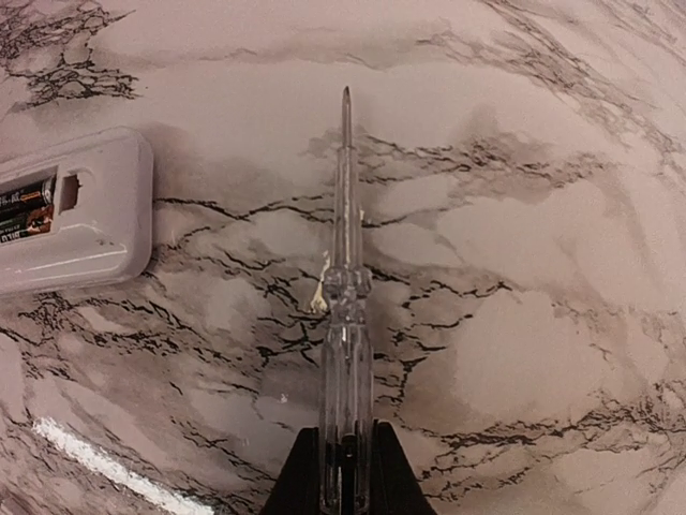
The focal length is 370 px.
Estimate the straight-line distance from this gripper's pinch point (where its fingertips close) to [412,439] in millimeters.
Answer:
21

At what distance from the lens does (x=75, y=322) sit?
0.099 m

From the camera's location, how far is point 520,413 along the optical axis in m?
0.101

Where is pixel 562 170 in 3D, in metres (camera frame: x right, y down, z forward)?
(0.089, -0.033, 0.123)

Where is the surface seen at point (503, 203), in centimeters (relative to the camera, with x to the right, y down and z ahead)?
(5.8, -1.8, 11.7)

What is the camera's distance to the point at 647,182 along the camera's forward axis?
12.7 cm

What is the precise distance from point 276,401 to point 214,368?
0.066 feet

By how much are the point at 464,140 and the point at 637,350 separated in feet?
0.354

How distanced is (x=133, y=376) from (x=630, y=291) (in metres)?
0.181

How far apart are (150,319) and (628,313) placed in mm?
171

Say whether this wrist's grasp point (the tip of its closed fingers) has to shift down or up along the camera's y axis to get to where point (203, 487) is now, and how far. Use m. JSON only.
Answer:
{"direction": "down", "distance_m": 0.018}

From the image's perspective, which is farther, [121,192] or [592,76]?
[592,76]

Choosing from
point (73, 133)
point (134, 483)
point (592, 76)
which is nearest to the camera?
point (134, 483)

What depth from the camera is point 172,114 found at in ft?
0.385

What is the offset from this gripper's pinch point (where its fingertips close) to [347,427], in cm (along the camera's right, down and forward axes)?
(0.1, -0.6, -0.4)

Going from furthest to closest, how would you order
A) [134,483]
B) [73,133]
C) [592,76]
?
[592,76], [73,133], [134,483]

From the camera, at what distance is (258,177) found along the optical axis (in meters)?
0.113

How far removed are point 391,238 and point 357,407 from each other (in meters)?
0.051

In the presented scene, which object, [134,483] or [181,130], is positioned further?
[181,130]

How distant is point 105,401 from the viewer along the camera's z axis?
0.308ft

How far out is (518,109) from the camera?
0.128 meters

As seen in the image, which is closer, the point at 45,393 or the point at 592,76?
the point at 45,393

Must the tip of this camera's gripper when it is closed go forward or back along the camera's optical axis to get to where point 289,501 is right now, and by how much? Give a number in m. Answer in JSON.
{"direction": "back", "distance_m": 0.034}

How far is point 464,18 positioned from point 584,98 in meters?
0.067

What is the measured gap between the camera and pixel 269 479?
0.093 metres

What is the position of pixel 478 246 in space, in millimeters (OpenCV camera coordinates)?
(46, -3, 113)

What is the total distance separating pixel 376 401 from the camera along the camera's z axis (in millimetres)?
100
